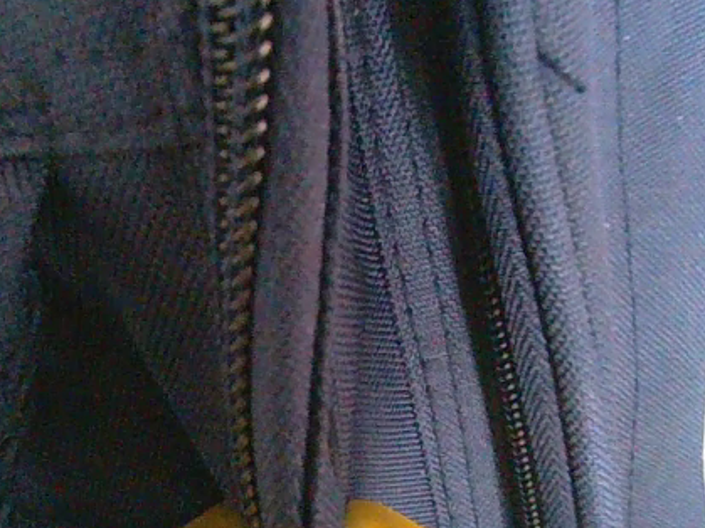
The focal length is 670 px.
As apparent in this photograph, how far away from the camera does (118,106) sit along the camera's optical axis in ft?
0.220

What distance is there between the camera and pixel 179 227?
0.071 metres

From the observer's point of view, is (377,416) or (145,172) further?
(377,416)

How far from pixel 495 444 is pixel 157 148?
64mm

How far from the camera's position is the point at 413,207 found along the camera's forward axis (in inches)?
3.28

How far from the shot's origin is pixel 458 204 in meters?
0.085

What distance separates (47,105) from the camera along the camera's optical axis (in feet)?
0.220

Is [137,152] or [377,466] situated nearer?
[137,152]

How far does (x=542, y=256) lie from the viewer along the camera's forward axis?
0.084m

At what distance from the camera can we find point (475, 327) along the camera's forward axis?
91 mm

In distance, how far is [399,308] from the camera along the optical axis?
0.087 m

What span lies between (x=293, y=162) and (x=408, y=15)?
2.7 cm

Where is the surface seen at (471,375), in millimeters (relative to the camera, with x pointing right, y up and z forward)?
(16, -15, 93)

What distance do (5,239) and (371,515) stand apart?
53 mm

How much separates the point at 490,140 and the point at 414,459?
45 millimetres

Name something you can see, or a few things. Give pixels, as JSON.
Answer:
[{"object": "zipper", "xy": [243, 147]}]

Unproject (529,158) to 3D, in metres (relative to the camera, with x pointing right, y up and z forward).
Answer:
(0.020, 0.012, 0.080)
